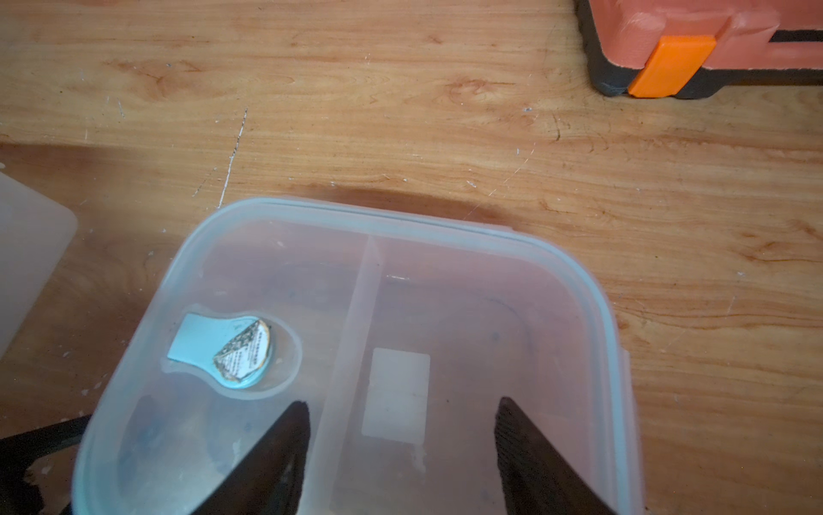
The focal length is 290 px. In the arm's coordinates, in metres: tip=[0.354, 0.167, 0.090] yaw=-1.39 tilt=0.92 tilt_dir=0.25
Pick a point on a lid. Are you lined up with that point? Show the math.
Lid: at (387, 317)
Going straight down, the gripper lands at: (415, 409)
Offset right in the image ≈ -0.018 m
Offset up in the image ≈ 0.049 m
Image right, in the arm's axes = (cos(yaw), sin(yaw)) = (cos(-1.39), sin(-1.39)) = (0.180, -0.984)
Image up, in the arm's axes = (-sin(yaw), cos(yaw)) = (0.984, 0.180)
Move = offset right * image right + offset up * image up = -0.018 * (0.180, -0.984) + 0.049 * (0.984, 0.180) = (0.045, 0.027) m
Goal = tip + move = (0.354, 0.167) + (0.045, 0.027) = (0.399, 0.194) m
Distance to move = sqrt(0.045^2 + 0.027^2) = 0.052 m
Lined up (within 0.02 m)? 0.052 >= 0.02, so no
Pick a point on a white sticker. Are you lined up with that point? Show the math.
White sticker: at (398, 376)
Going straight down, the gripper lands at: (415, 409)
Offset right in the image ≈ -0.010 m
Offset up in the image ≈ 0.016 m
Image right, in the arm's axes = (cos(yaw), sin(yaw)) = (cos(-1.39), sin(-1.39)) = (0.180, -0.984)
Image up, in the arm's axes = (-sin(yaw), cos(yaw)) = (0.984, 0.180)
Move = offset right * image right + offset up * image up = -0.010 * (0.180, -0.984) + 0.016 * (0.984, 0.180) = (0.014, 0.013) m
Goal = tip + move = (0.354, 0.167) + (0.014, 0.013) = (0.368, 0.180) m
Distance to move = sqrt(0.014^2 + 0.013^2) = 0.019 m
Lined up (within 0.02 m)? 0.019 < 0.02, so yes
